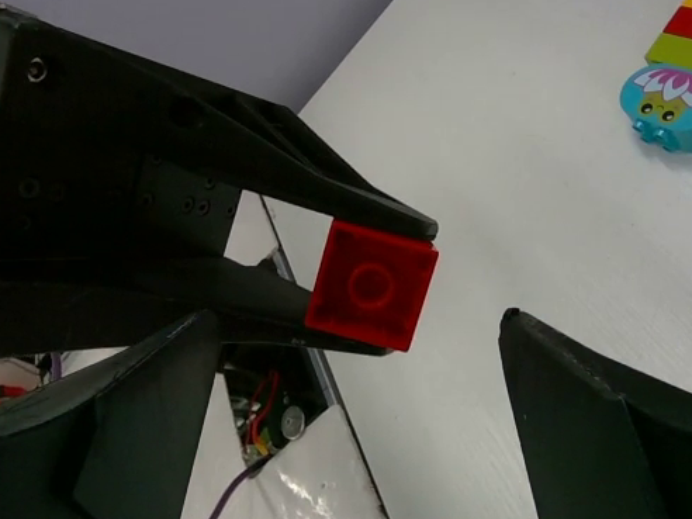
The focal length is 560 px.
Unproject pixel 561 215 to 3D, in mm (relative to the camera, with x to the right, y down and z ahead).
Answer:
(155, -31, 393)

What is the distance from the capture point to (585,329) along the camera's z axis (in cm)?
35.7

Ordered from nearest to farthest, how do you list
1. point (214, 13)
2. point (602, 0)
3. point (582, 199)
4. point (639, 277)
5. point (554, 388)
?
point (554, 388)
point (639, 277)
point (582, 199)
point (602, 0)
point (214, 13)

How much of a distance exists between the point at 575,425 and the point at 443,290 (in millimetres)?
354

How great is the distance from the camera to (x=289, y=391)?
531mm

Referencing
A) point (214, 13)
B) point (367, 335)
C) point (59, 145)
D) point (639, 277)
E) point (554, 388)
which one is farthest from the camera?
point (214, 13)

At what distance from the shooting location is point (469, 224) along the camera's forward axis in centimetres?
44.8

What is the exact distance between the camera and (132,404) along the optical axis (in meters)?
0.096

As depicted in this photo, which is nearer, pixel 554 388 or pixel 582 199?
pixel 554 388

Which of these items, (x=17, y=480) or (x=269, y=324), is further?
(x=269, y=324)

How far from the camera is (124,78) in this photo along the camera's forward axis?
0.134m

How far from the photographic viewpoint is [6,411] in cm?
8.2

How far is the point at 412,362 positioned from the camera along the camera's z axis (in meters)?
0.446

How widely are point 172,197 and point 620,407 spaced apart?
144mm

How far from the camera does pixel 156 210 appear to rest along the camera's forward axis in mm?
176

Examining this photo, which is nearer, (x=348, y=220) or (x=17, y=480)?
(x=17, y=480)

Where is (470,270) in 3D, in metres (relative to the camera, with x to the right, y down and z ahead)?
(0.098, 0.009, 0.434)

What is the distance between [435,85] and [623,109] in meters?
0.212

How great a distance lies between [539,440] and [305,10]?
0.620 metres

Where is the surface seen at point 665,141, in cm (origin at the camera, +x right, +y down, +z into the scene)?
(20.0, -7.4, 33.8)

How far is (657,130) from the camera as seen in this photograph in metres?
0.336

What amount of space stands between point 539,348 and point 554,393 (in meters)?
0.012

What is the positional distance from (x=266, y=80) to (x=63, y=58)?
1.904 feet
